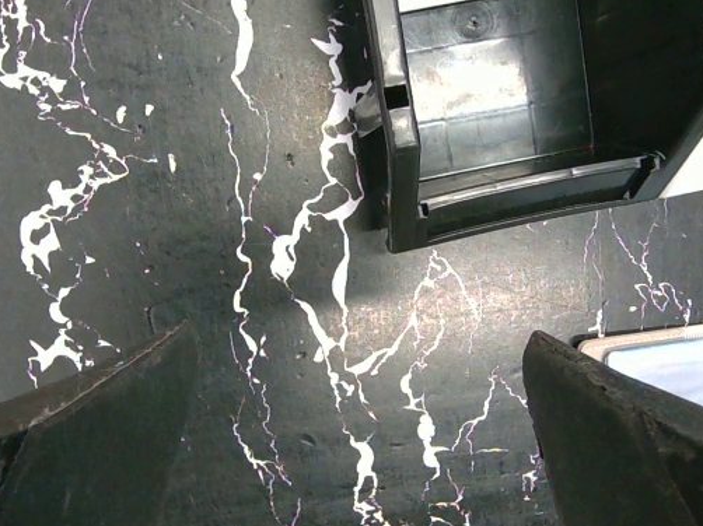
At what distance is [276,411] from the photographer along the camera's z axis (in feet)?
0.86

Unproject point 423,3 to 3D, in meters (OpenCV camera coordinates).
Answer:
(0.031, -0.111, 0.235)

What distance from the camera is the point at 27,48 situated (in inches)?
9.03

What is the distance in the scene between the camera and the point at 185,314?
0.25 m

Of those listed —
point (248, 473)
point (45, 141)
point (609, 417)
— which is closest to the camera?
point (609, 417)

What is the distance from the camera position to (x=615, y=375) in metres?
0.11

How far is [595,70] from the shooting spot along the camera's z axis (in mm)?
241

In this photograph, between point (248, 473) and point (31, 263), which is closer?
point (31, 263)

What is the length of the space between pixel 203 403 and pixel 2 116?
0.15m

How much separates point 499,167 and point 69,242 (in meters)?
0.20

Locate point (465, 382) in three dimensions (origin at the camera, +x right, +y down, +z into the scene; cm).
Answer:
(5.7, 5.9, 27.0)

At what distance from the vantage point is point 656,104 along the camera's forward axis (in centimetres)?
20.6

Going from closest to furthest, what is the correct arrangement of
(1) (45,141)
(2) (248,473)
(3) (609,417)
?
(3) (609,417) → (1) (45,141) → (2) (248,473)

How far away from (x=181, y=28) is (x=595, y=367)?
0.693 feet

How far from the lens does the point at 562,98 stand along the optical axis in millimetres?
250

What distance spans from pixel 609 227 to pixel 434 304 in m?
0.09

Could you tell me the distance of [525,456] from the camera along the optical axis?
0.28m

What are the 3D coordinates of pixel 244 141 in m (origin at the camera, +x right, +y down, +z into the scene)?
(-0.047, -0.053, 0.243)

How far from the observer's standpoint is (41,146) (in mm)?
236

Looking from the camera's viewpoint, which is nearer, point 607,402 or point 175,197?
point 607,402

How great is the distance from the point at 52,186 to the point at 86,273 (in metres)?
0.04

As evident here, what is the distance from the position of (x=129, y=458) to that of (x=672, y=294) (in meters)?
0.27
